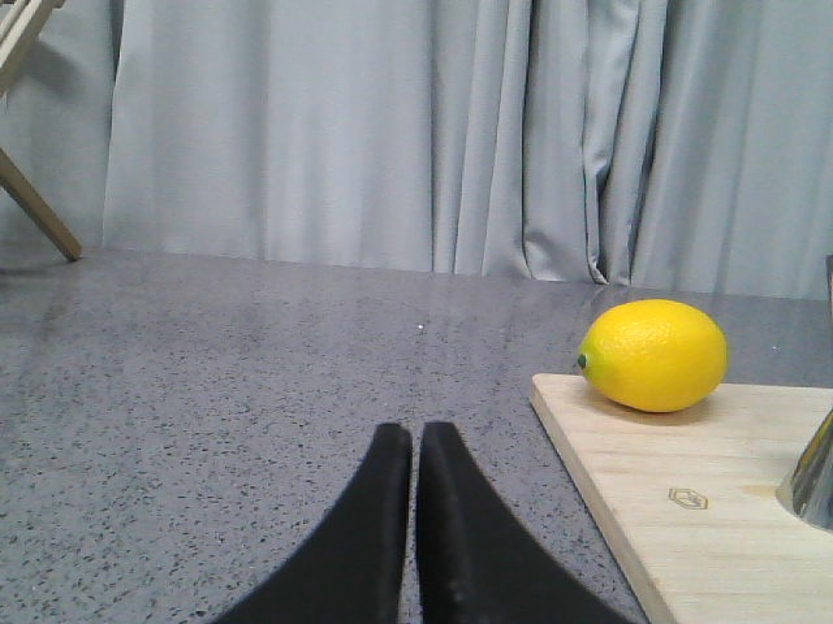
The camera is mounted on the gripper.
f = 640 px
State the lateral offset of the lemon with respect to the gripper tips. Use cm. No need to be exact. Answer in JSON. Positive means right. -> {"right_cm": 13}
How far should the hand move laterally to line up with the jigger at <805, 493>? Use cm. No need to be exact. Answer in JSON. Use signs: + is right. -> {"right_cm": 18}
how far forward along the gripper's pointing direction is the jigger at <805, 493> relative to the finger tips
Use cm. No need to be exact. Answer in JSON. -> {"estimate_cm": 14}
